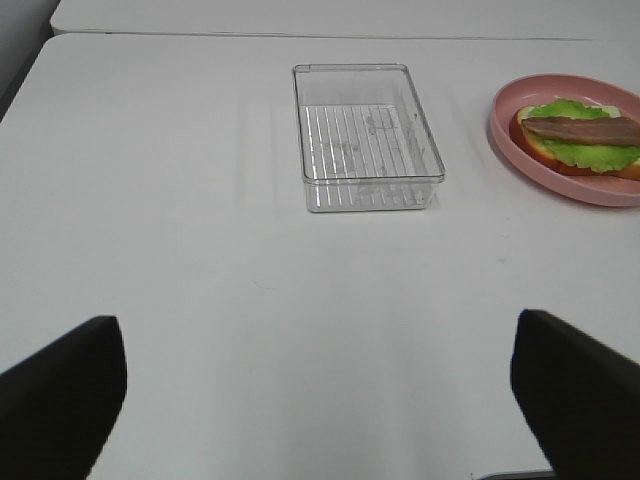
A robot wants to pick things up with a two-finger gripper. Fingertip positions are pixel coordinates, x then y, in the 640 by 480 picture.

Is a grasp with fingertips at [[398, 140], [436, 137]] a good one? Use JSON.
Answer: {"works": true}

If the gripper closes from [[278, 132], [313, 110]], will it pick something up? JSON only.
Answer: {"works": false, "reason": "off_balance"}

